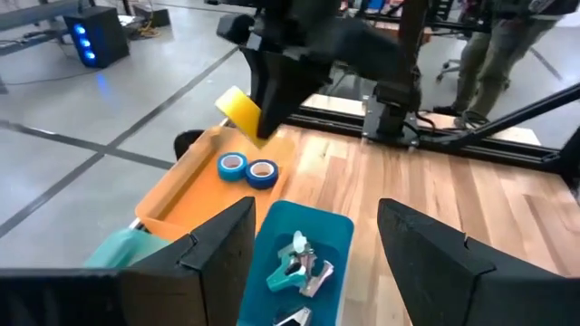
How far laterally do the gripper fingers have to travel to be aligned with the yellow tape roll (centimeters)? 6.0 left
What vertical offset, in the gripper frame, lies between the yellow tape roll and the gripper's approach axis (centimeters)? 1.9 up
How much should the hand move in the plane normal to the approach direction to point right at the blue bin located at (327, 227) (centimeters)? 4.4 right / 19.0 down
